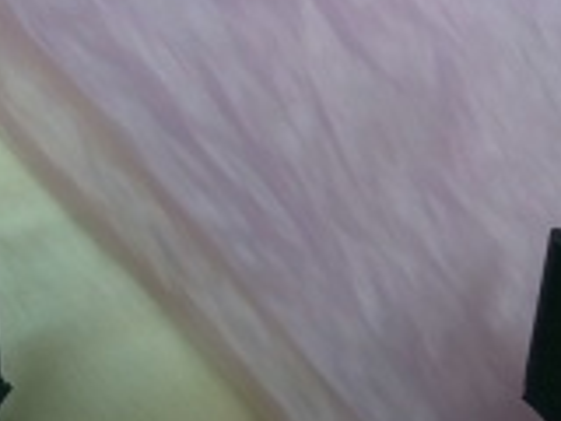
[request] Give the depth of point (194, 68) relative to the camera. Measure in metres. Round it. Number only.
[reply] 0.13
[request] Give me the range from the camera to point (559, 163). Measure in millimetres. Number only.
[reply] 126
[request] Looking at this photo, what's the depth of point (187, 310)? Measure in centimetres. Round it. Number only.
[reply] 11
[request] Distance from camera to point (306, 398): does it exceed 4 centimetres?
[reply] yes
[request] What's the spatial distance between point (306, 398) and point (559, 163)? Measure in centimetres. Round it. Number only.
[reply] 6
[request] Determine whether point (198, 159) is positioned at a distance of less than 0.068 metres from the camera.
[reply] no
